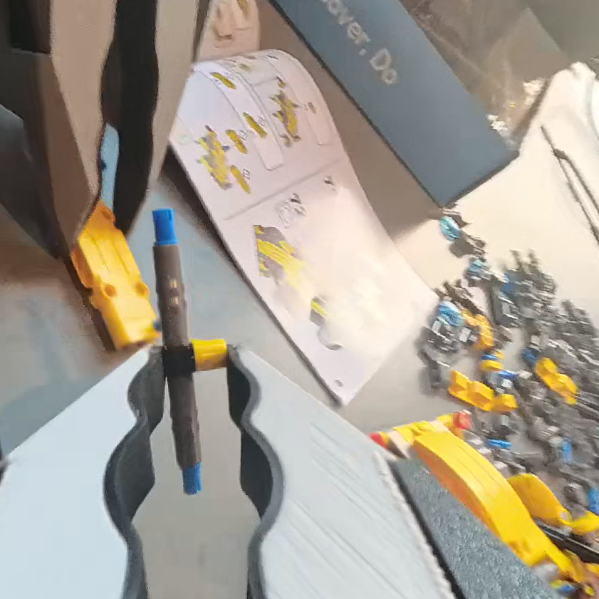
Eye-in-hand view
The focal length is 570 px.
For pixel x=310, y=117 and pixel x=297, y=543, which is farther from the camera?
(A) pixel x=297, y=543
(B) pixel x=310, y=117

B

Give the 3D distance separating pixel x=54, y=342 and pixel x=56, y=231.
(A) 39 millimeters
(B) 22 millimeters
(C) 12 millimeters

A

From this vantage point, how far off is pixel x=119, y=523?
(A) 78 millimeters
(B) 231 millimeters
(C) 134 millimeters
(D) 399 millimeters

A

